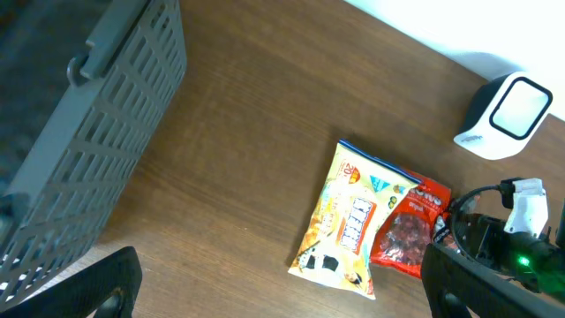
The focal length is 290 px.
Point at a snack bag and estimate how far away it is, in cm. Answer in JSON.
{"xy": [367, 185], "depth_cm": 43.3}
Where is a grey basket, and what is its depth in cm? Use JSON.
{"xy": [71, 176], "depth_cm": 23.9}
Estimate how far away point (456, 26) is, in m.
0.46
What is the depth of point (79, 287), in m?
0.07
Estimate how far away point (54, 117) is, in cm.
20.6
